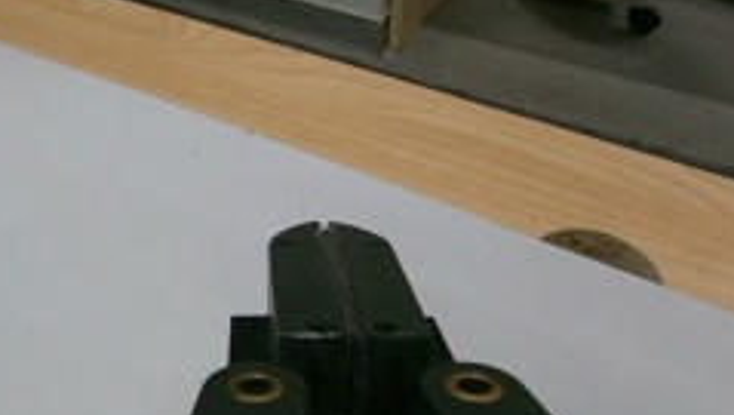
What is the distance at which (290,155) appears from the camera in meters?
0.280

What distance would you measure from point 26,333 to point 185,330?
5.4cm

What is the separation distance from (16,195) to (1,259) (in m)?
0.036

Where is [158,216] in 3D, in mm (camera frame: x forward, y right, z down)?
(250, -81, 3)

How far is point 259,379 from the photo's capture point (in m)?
0.071

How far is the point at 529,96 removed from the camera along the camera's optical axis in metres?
1.425

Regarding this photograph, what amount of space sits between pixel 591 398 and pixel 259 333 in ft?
0.498

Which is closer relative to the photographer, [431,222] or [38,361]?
[38,361]

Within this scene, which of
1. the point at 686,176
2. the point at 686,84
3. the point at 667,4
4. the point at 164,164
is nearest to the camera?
the point at 164,164

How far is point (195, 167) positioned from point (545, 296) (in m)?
0.143

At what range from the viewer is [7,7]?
400 mm

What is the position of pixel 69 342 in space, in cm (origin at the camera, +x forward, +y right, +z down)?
(20.5, -9.7, 4.4)

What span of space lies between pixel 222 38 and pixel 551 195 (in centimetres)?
20.3

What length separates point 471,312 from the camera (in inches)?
8.97

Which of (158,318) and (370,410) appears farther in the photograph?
(158,318)

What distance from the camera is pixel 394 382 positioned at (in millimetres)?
76

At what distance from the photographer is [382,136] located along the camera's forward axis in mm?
327

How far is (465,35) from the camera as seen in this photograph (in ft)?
5.229

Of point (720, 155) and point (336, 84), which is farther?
point (720, 155)

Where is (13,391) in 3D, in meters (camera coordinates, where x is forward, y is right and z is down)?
(0.191, -0.109, 0.057)

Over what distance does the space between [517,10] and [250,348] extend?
1708mm

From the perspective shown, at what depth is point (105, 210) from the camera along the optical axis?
24.9 centimetres

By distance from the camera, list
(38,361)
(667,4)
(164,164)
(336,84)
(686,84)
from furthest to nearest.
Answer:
1. (667,4)
2. (686,84)
3. (336,84)
4. (164,164)
5. (38,361)
